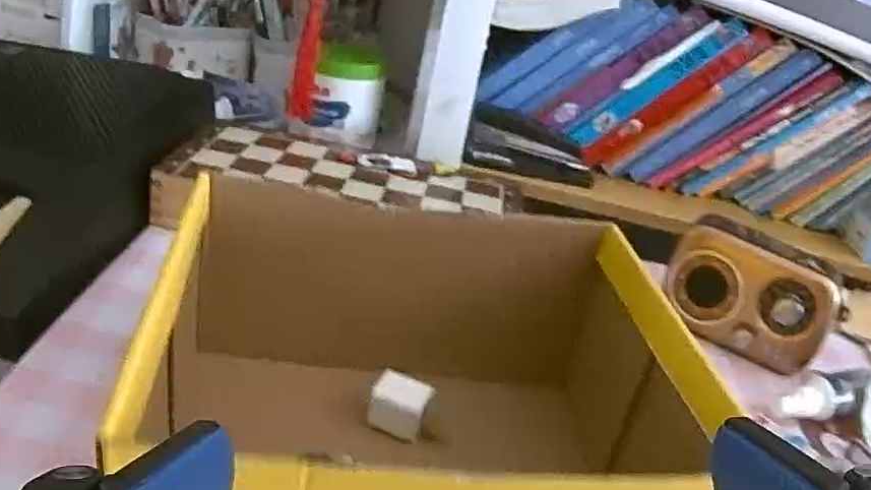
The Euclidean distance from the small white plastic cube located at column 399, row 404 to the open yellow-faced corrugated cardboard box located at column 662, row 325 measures 14.5 centimetres.
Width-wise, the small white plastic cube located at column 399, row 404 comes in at 3.3 centimetres.
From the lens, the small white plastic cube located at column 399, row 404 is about 40.2 centimetres away.
